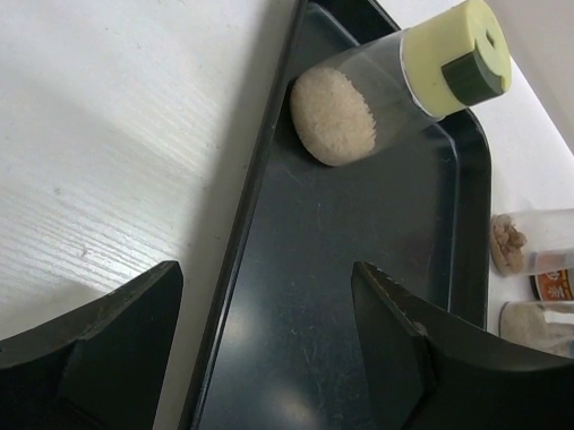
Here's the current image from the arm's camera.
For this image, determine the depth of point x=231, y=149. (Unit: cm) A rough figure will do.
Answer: 23 cm
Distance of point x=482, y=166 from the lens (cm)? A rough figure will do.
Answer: 40 cm
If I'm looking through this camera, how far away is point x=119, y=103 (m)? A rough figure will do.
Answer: 0.19 m
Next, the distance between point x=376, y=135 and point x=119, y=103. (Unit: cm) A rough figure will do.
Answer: 13 cm
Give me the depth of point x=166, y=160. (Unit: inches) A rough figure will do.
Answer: 8 in
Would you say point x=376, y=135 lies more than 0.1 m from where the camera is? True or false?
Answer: true
